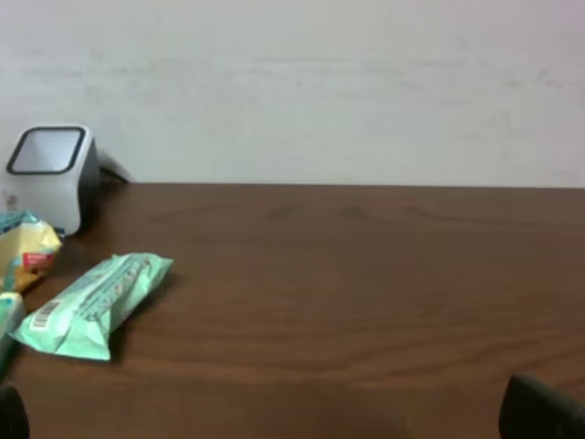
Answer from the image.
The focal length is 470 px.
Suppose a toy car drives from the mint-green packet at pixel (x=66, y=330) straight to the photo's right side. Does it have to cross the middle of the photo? yes
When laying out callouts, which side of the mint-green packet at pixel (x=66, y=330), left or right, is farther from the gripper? left
